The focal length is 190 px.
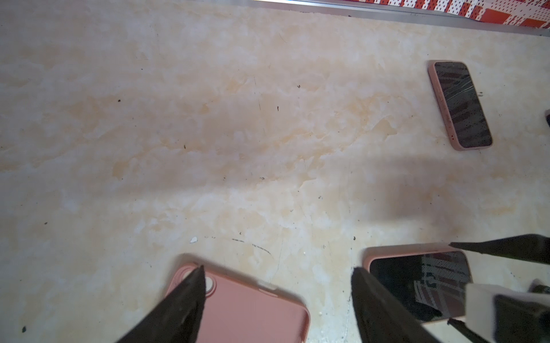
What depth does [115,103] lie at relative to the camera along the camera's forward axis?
0.23 m

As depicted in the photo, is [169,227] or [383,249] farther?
[383,249]

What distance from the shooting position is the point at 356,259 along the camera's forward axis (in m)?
0.24

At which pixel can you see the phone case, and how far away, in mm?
[402, 251], 253 mm

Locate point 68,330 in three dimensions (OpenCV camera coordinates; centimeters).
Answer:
(-19.4, 13.8, 17.8)

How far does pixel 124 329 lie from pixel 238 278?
0.11 m

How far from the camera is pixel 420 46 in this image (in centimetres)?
34.7

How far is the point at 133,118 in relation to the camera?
9.10 inches

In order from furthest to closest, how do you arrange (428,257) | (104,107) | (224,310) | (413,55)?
(413,55)
(428,257)
(104,107)
(224,310)

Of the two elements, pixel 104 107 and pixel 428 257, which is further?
pixel 428 257

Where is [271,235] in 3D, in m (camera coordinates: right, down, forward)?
(-0.009, 0.073, 0.229)

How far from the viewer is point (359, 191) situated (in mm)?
261

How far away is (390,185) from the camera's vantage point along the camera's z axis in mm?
272

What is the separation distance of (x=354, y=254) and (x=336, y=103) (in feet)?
0.64

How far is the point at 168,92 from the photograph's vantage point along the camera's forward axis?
24.6cm

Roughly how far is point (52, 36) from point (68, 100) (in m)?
0.09

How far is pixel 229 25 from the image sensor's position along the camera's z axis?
0.28 metres

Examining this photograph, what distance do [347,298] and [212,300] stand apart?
15.3cm
